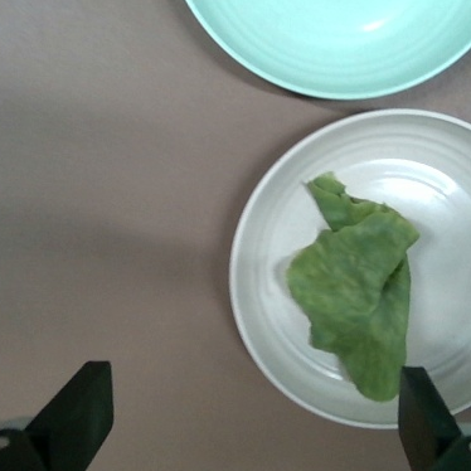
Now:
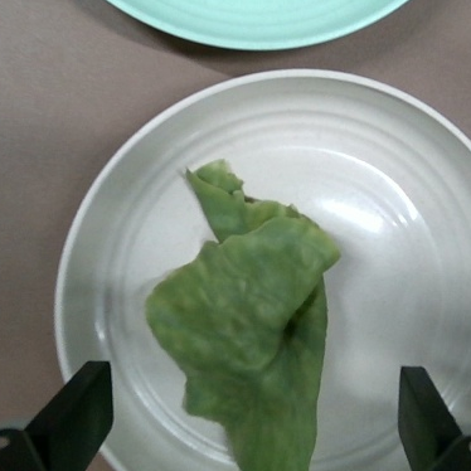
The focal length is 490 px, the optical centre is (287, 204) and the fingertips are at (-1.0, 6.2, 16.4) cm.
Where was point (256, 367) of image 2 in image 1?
[365, 313]
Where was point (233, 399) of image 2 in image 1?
[347, 336]
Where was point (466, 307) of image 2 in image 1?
out of view
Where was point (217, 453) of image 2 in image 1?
[333, 373]
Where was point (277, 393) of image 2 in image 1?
[380, 330]
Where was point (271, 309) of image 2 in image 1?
[374, 274]
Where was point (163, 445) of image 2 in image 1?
[297, 368]
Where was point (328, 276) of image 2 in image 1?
[409, 249]
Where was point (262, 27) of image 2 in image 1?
[357, 76]
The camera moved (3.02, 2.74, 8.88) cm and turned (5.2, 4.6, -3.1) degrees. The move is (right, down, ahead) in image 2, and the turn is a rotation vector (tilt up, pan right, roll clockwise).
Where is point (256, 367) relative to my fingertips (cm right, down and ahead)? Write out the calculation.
Match in image 1: (365, 313)
Lens distortion: small
Without the rotation = (365, 313) rotated by (-5.2, -4.6, 3.1) degrees = (319, 363)
Shift in x = 319 - 256 = 63 px
Pixels from centre = 319 - 287 = 32 px
Depth = (focal length × move right - pixels from centre × move ahead) / shift = (490 × 3.02 - 32 × 8.88) / 63 = (1479.8 - 284.16) / 63 = 1195.64 / 63 = 19.0 cm
Right of the camera = (x - centre x) × depth / focal length = (256 - 287) × 19.0 / 490 = -1.2 cm
Down from the camera = (y - centre y) × depth / focal length = (367 - 204) × 19.0 / 490 = 6.3 cm
From the fingertips = (right, down, depth) - fingertips = (-1.2, 6.3, 19.0) - (-1.0, 6.2, 16.4) = (-0.2, 0.1, 2.6) cm
Would the fingertips close on that exact spot? no
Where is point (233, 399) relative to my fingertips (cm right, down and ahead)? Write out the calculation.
Match in image 1: (347, 336)
Lens distortion: small
Without the rotation = (347, 336) rotated by (-5.2, -4.6, 3.1) degrees = (300, 386)
Shift in x = 300 - 233 = 67 px
Pixels from centre = 300 - 287 = 13 px
Depth = (focal length × move right - pixels from centre × move ahead) / shift = (490 × 3.02 - 13 × 8.88) / 67 = (1479.8 - 115.44) / 67 = 1364.36 / 67 = 20.4 cm
Right of the camera = (x - centre x) × depth / focal length = (233 - 287) × 20.4 / 490 = -2.2 cm
Down from the camera = (y - centre y) × depth / focal length = (399 - 204) × 20.4 / 490 = 8.1 cm
From the fingertips = (right, down, depth) - fingertips = (-2.2, 8.1, 20.4) - (-1.0, 6.2, 16.4) = (-1.2, 1.9, 4.0) cm
Would the fingertips close on that exact spot? no
